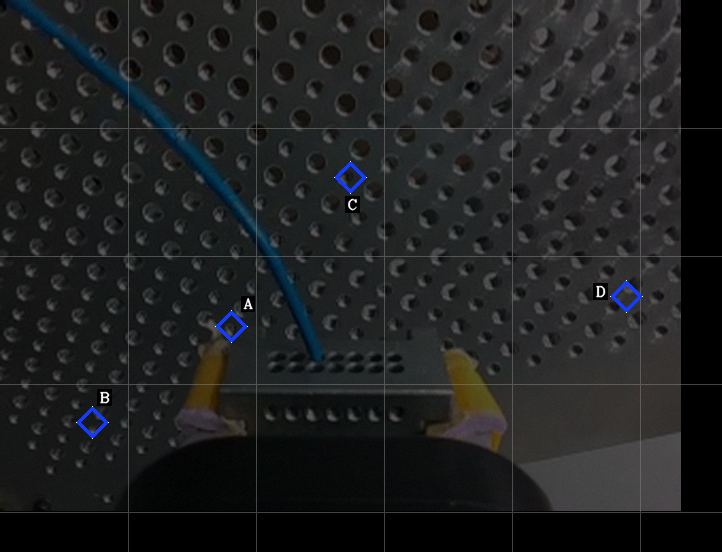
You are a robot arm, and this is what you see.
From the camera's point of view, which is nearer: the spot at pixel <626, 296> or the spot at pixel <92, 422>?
Going with the spot at pixel <626, 296>.
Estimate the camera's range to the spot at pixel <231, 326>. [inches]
Around 12.6 inches.
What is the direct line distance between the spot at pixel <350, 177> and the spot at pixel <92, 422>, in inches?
Straight line: 8.0 inches.
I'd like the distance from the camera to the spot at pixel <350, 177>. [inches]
I'd say 11.2 inches.
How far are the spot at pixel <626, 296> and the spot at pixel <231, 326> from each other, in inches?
Straight line: 7.5 inches.
